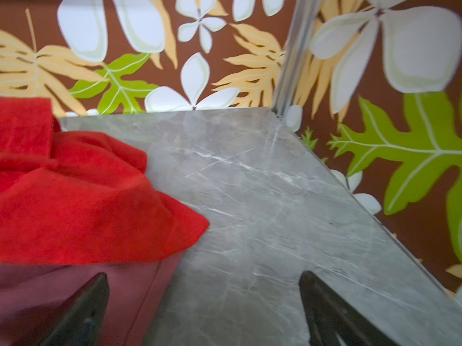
gripper centering move for the red cloth @ 38,195	left: 8.0 cm, up: 3.5 cm
estimated depth of the red cloth @ 38,195	9.6 cm
